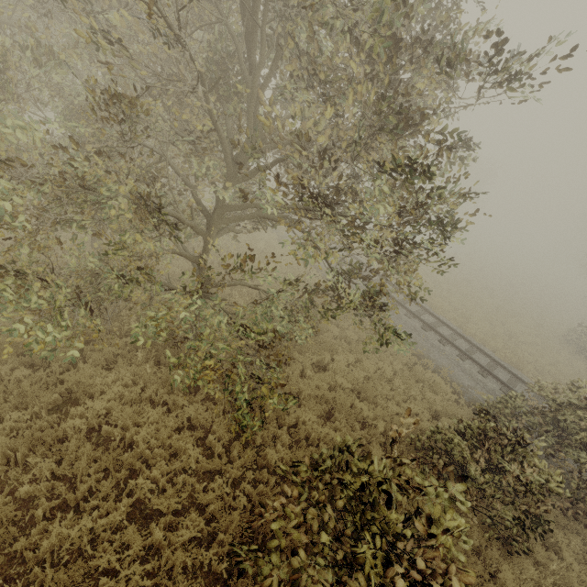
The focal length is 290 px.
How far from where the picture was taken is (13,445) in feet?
17.4

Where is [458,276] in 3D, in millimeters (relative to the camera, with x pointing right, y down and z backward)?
(14944, -1540, -26641)

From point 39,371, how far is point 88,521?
11.5 feet

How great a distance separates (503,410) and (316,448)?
6.58 m

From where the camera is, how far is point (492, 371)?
13.1m

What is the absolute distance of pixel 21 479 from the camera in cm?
514

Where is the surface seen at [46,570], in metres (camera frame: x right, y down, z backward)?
(-3.59, 4.02, -4.26)

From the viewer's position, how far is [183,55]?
19.5ft

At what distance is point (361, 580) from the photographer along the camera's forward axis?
2.98 m

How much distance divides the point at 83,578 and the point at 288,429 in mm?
4729

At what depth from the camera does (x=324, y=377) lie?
9.70 metres

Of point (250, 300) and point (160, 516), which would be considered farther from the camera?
point (250, 300)

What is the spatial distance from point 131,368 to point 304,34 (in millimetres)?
7881

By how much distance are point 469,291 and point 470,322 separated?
665 centimetres

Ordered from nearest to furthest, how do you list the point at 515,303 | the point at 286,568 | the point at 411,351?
1. the point at 286,568
2. the point at 411,351
3. the point at 515,303

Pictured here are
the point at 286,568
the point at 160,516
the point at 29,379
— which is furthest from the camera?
the point at 29,379

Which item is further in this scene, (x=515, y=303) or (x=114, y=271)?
(x=515, y=303)

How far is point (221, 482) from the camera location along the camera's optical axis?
6035 mm

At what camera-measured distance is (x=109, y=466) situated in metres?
5.54

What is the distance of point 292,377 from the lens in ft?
29.7

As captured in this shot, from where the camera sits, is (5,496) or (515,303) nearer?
(5,496)

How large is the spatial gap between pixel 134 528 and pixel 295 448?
3467 millimetres
